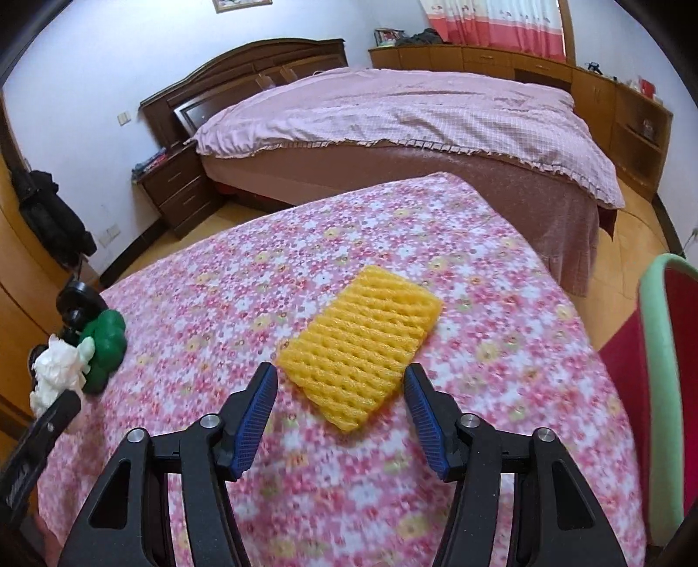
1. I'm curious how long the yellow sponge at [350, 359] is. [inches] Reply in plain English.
Lengthwise, the yellow sponge at [350, 359] comes in at around 3.1 in.
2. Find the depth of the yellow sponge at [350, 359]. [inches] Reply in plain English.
The camera depth at the yellow sponge at [350, 359] is 4.8 in.
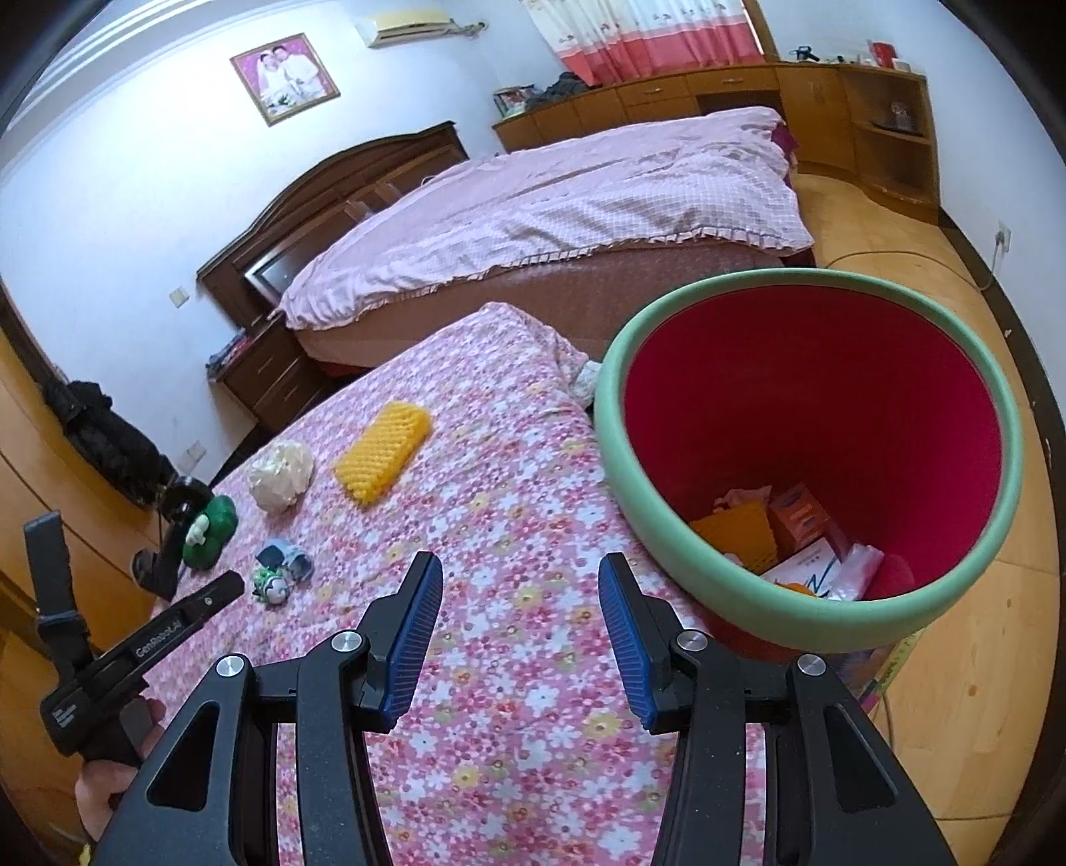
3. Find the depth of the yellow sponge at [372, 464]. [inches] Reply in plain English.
The camera depth at the yellow sponge at [372, 464] is 10.8 in.
